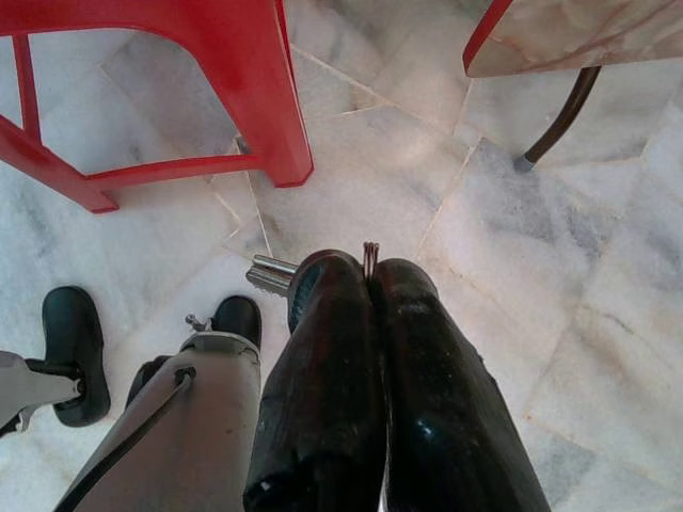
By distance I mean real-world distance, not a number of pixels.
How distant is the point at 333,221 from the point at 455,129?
24.9cm

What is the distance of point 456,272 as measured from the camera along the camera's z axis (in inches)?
26.64

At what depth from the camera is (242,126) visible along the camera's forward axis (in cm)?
42.1

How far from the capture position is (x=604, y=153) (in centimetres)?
71.3

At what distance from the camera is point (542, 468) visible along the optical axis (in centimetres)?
68.0

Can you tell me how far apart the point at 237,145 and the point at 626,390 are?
29.53 inches

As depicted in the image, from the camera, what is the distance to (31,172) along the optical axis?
464mm

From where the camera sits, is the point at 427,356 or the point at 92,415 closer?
the point at 427,356

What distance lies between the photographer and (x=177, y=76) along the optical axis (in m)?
0.649

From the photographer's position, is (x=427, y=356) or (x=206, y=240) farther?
(x=206, y=240)

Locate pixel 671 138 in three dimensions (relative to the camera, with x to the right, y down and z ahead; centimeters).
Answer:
(57.0, -19.0, 72.7)

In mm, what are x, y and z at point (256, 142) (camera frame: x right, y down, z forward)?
(-92, -116, 465)

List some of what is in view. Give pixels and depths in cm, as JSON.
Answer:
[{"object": "short silver pin", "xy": [271, 275], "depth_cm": 11.0}]

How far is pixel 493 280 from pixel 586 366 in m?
0.216

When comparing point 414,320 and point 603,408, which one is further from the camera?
point 603,408

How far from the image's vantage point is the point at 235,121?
1.338 feet

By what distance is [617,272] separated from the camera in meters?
0.707

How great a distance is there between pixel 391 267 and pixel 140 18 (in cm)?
24.8
